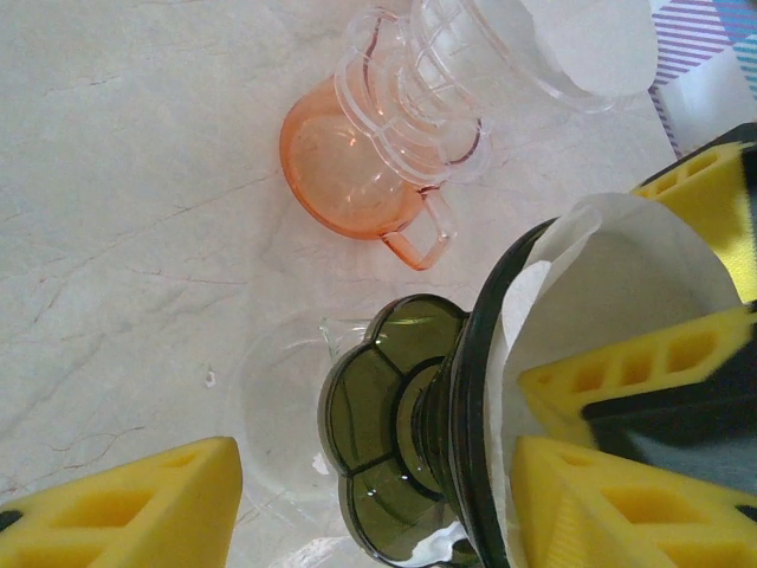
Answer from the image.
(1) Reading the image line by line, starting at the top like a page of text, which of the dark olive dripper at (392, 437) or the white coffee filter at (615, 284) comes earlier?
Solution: the white coffee filter
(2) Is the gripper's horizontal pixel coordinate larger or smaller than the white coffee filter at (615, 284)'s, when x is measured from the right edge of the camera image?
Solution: larger
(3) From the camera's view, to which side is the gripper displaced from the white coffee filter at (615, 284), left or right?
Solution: left
